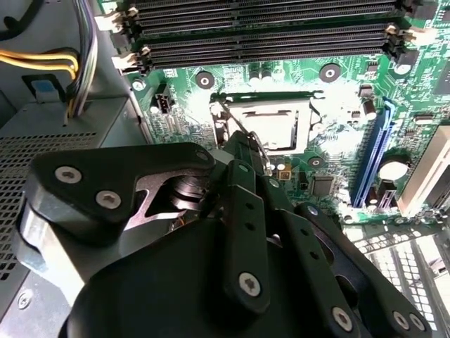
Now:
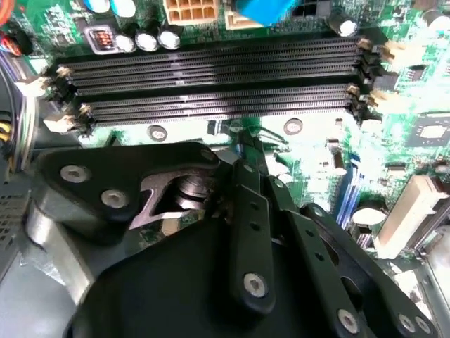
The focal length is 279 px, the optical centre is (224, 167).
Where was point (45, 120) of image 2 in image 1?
[113, 57]
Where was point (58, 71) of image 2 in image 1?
[129, 10]
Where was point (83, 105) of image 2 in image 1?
[145, 46]
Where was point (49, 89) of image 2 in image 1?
[121, 24]
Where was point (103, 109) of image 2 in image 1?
[161, 51]
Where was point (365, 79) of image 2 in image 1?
[406, 13]
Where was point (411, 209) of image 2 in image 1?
[437, 158]
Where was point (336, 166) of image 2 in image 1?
[369, 111]
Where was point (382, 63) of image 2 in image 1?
out of view
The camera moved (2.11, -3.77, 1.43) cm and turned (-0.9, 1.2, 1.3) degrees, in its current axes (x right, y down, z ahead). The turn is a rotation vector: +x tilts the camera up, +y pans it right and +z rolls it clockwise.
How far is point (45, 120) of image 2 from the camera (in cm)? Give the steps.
In image 1: (113, 57)
Lens distortion: small
Without the rotation = (113, 57) rotated by (0.9, -1.2, -1.3) degrees = (103, 54)
Parallax in y = 54 - 120 = -66 px
Pixels from centre = 54 - 167 = -113 px
Depth = (focal length * move down - pixels from centre * move ahead) / parallax = (279 * (-3.77) - (-113) * 1.43) / (-66) = (-1051.83 - (-161.59)) / (-66) = -890.24 / (-66) = 13.5 cm
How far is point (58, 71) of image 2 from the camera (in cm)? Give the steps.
In image 1: (129, 10)
Lens distortion: small
Without the rotation = (129, 10) rotated by (0.9, -1.2, -1.3) degrees = (118, 5)
Parallax in y = 5 - 71 = -66 px
Pixels from centre = 5 - 167 = -162 px
Depth = (focal length * move down - pixels from centre * move ahead) / parallax = (279 * (-3.77) - (-162) * 1.43) / (-66) = (-1051.83 - (-231.66)) / (-66) = -820.17 / (-66) = 12.4 cm
